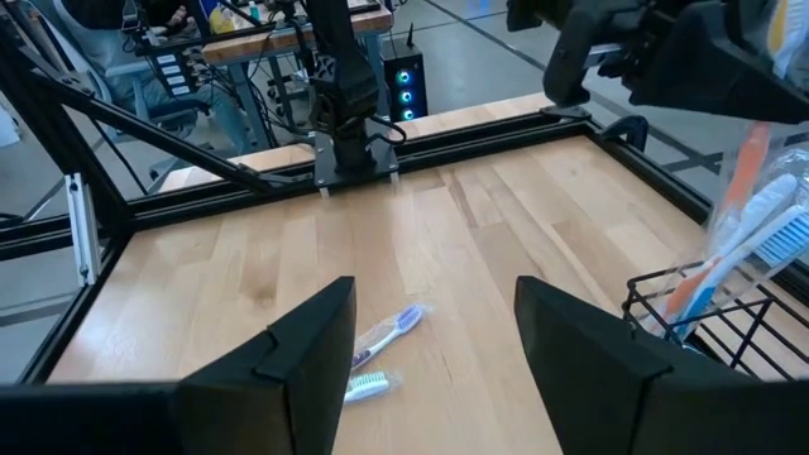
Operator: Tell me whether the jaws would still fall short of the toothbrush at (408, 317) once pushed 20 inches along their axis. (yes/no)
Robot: no
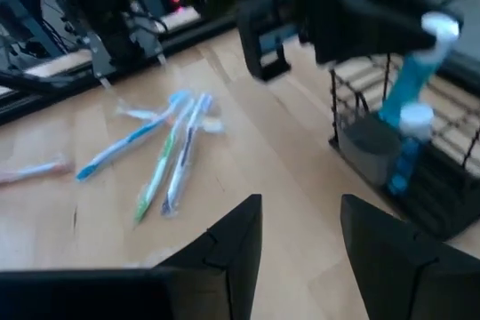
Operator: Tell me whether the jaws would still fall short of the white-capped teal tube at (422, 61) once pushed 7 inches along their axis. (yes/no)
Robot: no
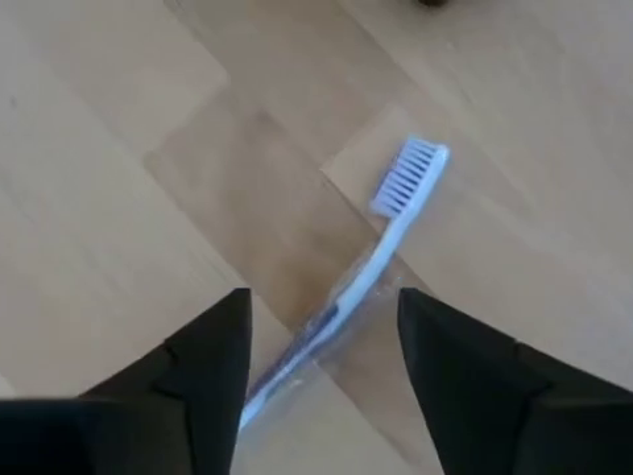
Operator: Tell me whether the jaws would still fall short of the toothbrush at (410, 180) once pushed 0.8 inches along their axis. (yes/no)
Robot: yes
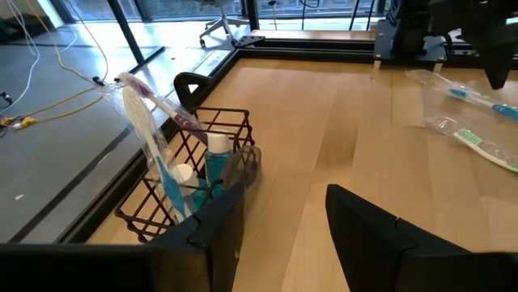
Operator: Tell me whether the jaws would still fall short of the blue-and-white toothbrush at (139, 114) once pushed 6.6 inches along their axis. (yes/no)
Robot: no
